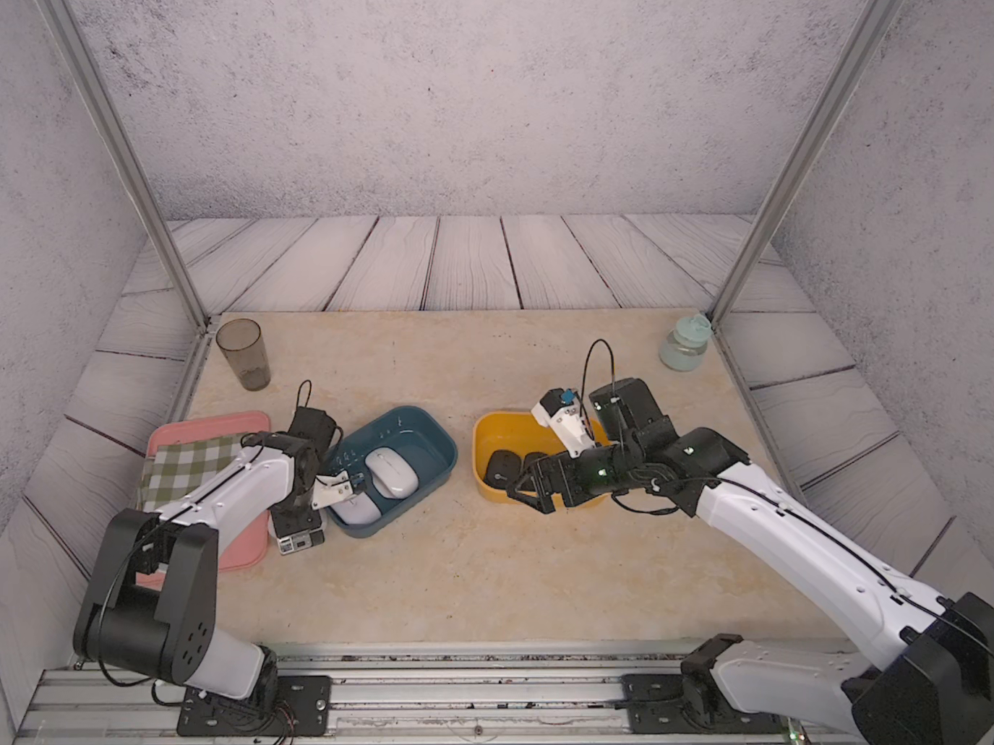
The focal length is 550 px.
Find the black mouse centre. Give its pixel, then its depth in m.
(503, 467), 0.960 m
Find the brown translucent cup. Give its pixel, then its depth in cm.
(239, 340), 102.5 cm
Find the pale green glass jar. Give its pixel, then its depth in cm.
(681, 350), 109.1 cm
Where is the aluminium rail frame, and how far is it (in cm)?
(487, 708), 75.5 cm
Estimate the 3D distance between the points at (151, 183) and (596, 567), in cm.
104.0
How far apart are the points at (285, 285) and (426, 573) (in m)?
0.69
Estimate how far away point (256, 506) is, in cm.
57.7
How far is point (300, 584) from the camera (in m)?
0.86
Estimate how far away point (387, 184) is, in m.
1.04
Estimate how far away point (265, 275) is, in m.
1.20
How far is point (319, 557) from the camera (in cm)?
89.3
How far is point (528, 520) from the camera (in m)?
0.93
